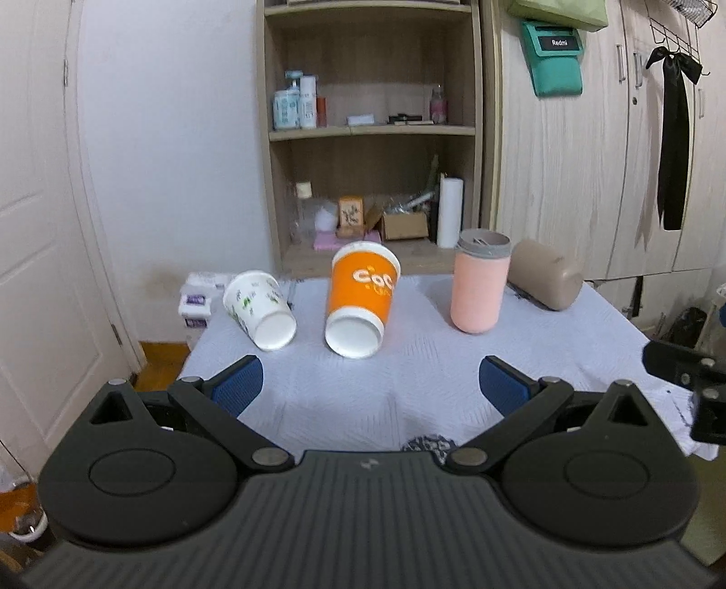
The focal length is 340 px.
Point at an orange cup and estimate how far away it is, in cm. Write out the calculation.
Location: (361, 299)
Endpoints: (329, 292), (390, 308)
Size in pixels = √((390 − 329)² + (308 − 292)²) = 63 px
True size ≈ 7.0 cm
Depth = focal length × true size ÷ size in pixels = 340 × 7.0 ÷ 63 = 37.8 cm
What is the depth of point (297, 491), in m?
0.050
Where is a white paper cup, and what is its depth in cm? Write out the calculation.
Location: (259, 302)
Endpoints: (240, 327), (282, 292)
Size in pixels = √((282 − 240)² + (327 − 292)²) = 55 px
True size ≈ 6.3 cm
Depth = focal length × true size ÷ size in pixels = 340 × 6.3 ÷ 55 = 38.9 cm
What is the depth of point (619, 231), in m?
0.728
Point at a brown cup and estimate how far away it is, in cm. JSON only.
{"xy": [545, 280], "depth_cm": 41.4}
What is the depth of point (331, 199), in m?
0.997
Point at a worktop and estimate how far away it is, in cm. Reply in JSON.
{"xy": [409, 385], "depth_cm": 31.8}
